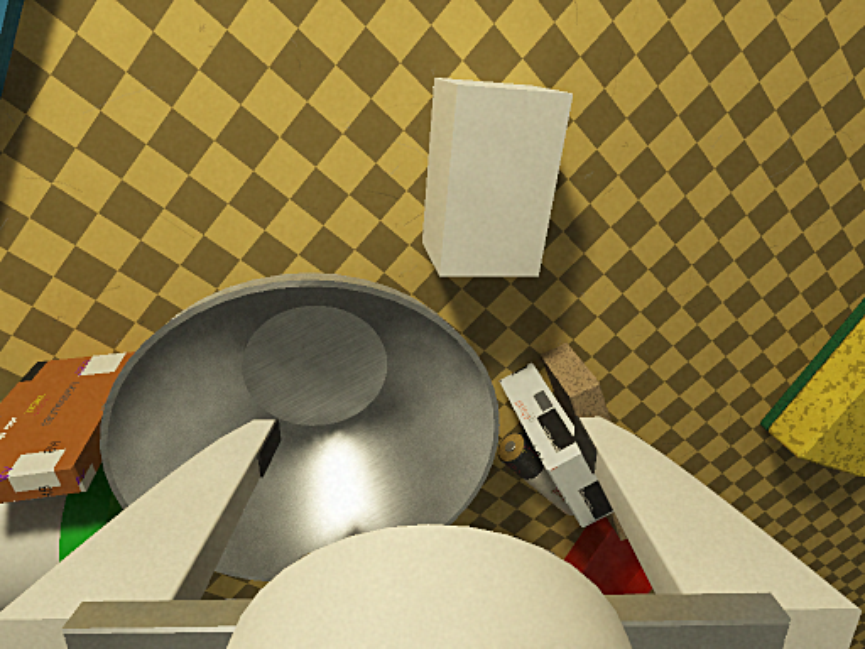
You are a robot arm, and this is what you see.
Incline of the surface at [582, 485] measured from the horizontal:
0°
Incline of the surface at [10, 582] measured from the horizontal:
10°
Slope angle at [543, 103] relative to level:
0°
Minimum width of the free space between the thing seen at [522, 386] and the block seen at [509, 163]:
0.067 meters
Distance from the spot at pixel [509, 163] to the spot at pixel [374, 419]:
0.134 meters
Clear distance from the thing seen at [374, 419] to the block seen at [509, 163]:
0.014 meters
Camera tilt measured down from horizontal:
60°
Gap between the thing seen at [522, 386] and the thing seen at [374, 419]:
0.025 meters
